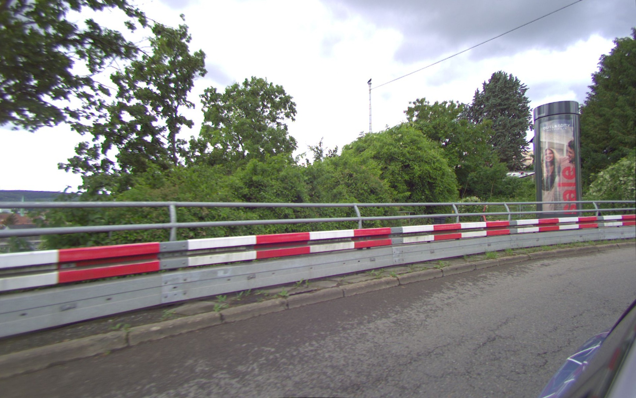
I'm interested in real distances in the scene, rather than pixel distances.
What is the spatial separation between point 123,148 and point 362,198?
994 centimetres

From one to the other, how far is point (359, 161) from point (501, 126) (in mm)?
39897

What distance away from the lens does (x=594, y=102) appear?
24.2m

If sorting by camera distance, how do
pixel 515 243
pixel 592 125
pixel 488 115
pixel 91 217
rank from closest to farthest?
1. pixel 91 217
2. pixel 515 243
3. pixel 592 125
4. pixel 488 115

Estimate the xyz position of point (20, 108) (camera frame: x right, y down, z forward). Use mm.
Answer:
(-5160, -1472, 5786)

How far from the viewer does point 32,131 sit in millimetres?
7317

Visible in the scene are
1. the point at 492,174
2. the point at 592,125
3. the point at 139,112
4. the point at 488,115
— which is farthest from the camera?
the point at 488,115

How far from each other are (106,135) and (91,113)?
5969 millimetres

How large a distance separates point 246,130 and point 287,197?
11.7m

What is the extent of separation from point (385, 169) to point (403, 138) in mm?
1807

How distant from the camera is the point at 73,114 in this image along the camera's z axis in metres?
6.62

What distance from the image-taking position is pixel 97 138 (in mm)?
12214

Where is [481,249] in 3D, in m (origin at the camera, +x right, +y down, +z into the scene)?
(3.81, 1.20, 7.48)

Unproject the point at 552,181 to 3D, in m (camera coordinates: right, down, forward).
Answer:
(9.05, -0.50, 12.45)

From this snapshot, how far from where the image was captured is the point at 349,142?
19.1m

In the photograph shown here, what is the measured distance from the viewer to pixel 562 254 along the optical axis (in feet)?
26.4

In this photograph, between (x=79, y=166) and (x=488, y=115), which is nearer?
(x=79, y=166)

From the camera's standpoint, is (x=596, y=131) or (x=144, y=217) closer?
(x=144, y=217)

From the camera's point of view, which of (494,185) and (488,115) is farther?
(488,115)

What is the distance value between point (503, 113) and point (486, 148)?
5576 millimetres

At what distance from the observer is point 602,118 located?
903 inches

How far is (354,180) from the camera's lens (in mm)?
11327

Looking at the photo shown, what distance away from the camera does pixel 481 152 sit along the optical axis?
39111mm
